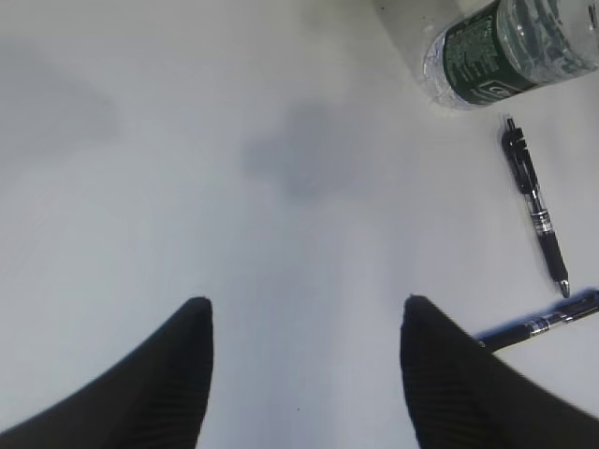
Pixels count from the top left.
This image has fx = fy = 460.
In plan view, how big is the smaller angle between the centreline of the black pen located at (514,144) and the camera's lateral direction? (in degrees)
Approximately 67 deg.
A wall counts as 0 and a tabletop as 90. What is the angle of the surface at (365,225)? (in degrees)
Approximately 90 deg.
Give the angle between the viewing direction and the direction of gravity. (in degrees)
Approximately 17 deg.
